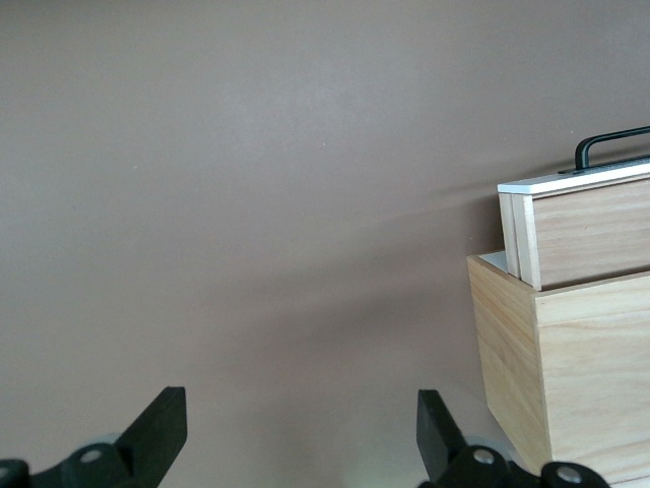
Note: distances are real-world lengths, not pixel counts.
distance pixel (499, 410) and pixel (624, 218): 31.9 centimetres
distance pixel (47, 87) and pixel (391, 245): 53.5 centimetres
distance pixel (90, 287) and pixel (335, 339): 38.7 centimetres
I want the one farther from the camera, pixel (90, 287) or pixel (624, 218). pixel (90, 287)
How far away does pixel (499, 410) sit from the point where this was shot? 57.5 centimetres
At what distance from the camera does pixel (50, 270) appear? 59.7 centimetres
